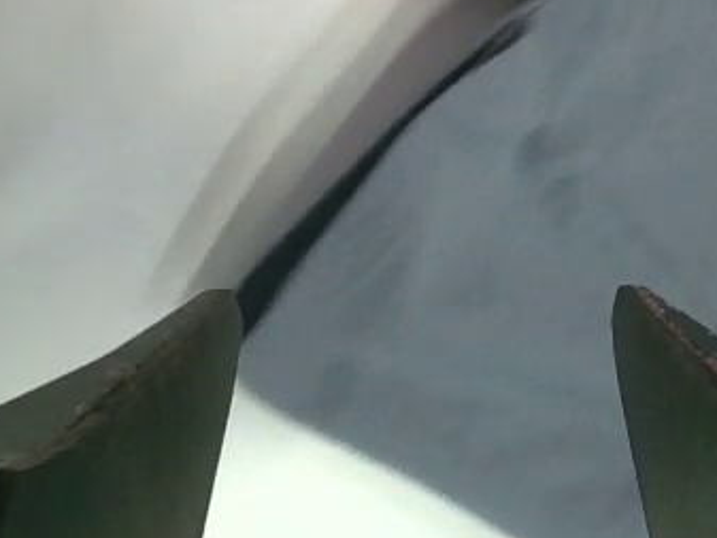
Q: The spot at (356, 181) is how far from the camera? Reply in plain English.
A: Estimated at 21.6 centimetres.
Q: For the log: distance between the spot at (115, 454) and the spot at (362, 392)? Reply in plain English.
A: The distance is about 12.2 centimetres.
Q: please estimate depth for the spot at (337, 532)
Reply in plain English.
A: Estimated at 21.7 centimetres.
